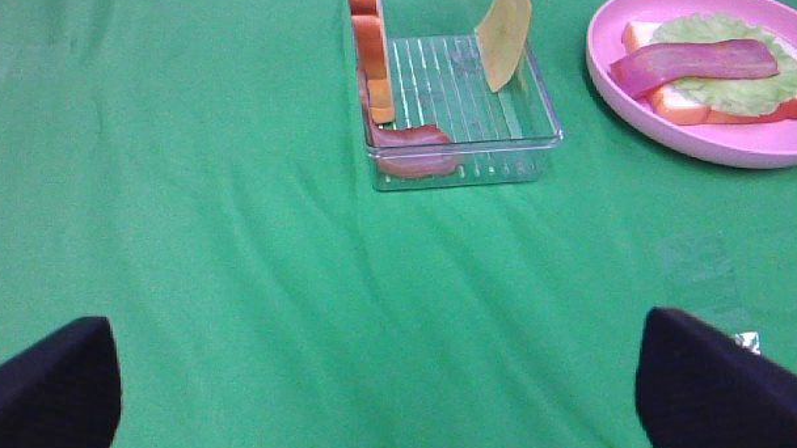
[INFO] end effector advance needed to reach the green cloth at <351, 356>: 9 in
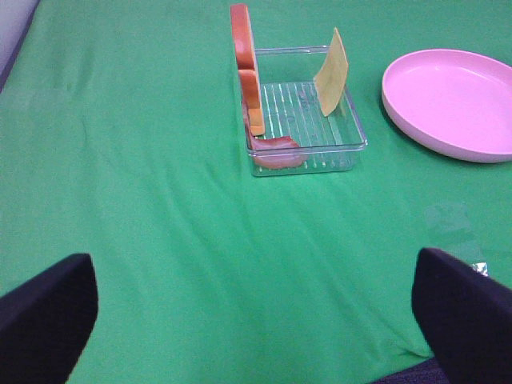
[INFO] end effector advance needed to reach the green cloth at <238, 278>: 9 in
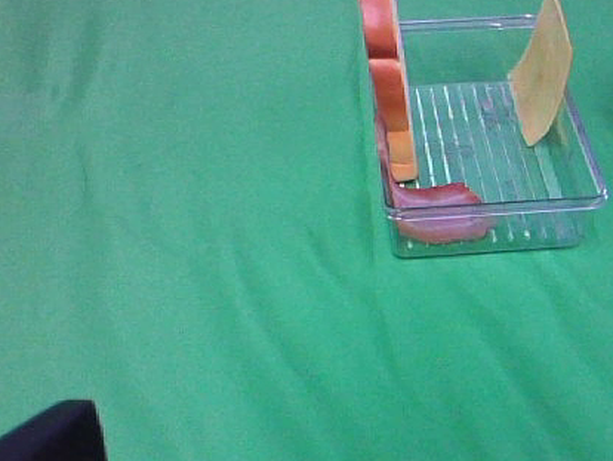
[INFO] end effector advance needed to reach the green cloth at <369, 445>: 9 in
